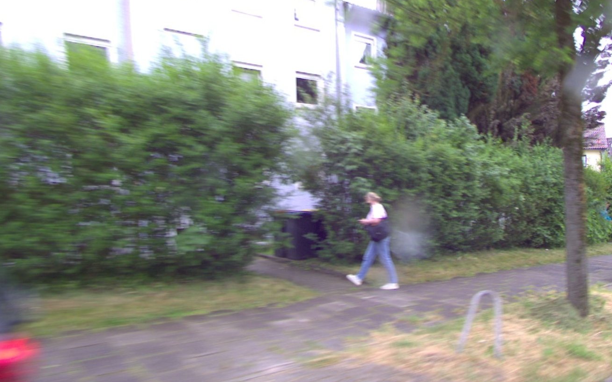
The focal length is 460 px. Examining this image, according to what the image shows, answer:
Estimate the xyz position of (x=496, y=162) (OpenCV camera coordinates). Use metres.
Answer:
(4.99, -0.71, 11.78)

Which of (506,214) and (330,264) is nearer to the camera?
(330,264)

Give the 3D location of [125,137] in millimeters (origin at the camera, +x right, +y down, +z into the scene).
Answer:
(-2237, -641, 6040)

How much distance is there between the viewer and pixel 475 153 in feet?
33.5

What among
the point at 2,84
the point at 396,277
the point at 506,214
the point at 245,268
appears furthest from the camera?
the point at 506,214

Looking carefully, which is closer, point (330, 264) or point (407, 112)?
point (330, 264)

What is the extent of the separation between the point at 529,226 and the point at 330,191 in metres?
6.20

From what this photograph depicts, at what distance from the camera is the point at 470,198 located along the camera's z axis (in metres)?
10.6

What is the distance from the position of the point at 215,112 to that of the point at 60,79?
6.52 feet

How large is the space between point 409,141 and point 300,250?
10.8 feet

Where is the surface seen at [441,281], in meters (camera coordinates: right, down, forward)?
(2.45, 1.57, 8.18)

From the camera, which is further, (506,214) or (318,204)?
(506,214)

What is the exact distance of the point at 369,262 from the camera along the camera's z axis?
791 cm

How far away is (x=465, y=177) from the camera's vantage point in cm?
1053

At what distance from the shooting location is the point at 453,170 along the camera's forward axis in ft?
32.4

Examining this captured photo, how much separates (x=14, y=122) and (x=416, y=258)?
769 centimetres

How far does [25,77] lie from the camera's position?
6.08 m

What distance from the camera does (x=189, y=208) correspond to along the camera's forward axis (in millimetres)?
6981

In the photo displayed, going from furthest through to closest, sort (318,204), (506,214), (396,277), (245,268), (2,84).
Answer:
(506,214) → (318,204) → (245,268) → (396,277) → (2,84)

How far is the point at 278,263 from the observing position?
1025cm

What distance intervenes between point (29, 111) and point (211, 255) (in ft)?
9.68

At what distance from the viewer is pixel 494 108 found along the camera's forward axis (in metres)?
13.2

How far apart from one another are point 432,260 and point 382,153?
2.97 m
